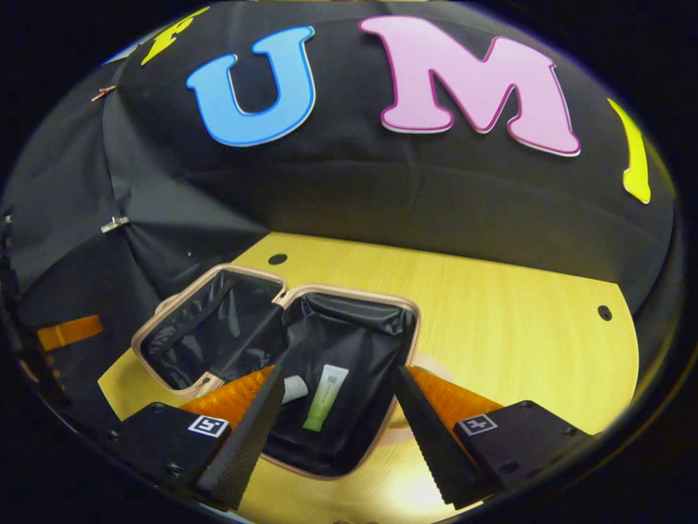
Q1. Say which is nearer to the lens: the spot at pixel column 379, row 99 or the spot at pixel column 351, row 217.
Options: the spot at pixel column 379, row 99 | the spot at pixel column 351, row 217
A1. the spot at pixel column 379, row 99

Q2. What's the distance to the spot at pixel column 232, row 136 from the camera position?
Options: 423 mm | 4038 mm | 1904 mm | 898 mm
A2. 423 mm

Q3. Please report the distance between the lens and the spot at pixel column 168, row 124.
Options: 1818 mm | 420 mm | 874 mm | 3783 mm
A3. 420 mm

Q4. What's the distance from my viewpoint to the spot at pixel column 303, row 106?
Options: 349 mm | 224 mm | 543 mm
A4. 349 mm

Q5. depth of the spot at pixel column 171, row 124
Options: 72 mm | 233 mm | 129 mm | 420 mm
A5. 420 mm

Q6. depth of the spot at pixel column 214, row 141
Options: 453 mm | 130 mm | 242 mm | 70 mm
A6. 453 mm

